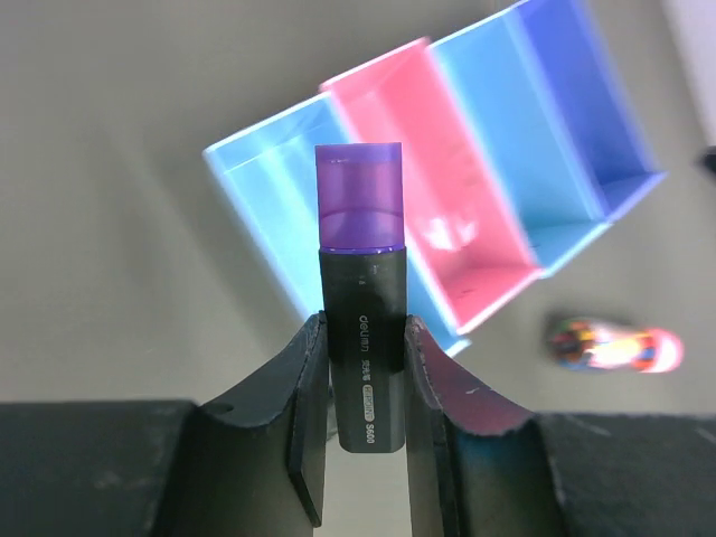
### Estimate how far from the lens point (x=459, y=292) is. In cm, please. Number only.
32.3

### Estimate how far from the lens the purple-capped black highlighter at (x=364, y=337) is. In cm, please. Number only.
13.2

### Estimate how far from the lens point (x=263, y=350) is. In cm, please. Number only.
29.4

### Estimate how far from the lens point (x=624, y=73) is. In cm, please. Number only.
44.4

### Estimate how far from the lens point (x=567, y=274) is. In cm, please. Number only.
40.4

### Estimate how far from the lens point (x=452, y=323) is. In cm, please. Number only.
26.2

